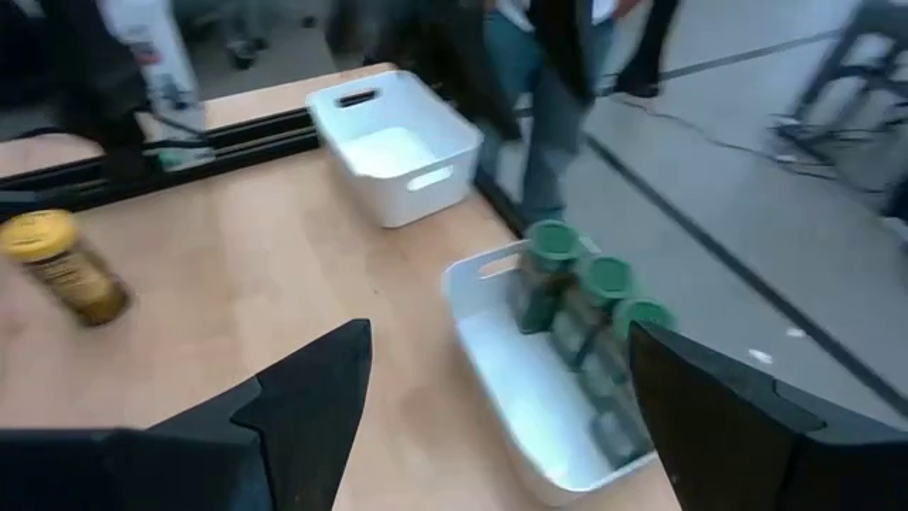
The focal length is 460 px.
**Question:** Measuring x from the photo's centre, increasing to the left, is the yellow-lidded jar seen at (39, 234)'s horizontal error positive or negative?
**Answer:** Positive

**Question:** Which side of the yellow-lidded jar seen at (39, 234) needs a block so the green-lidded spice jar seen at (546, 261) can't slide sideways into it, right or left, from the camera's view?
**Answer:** Right

